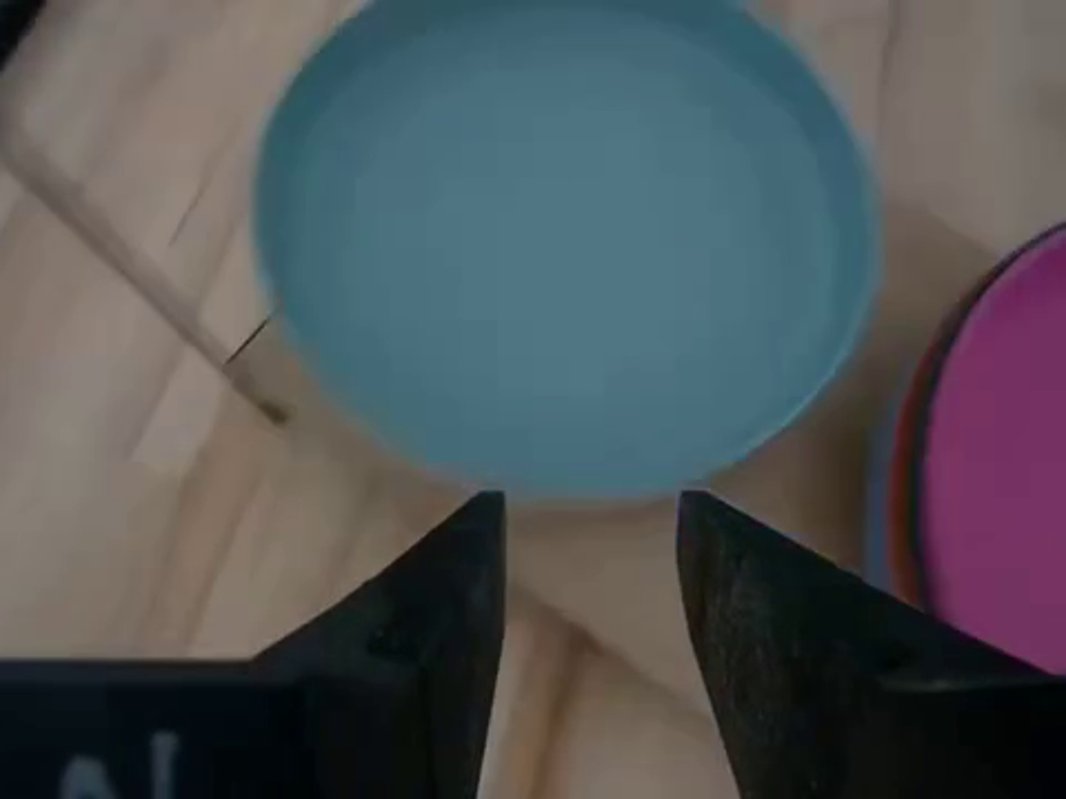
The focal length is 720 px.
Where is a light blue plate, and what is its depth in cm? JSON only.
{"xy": [569, 234], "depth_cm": 24.0}
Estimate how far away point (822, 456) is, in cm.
23.4
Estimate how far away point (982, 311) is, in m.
0.195
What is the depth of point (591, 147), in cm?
24.9
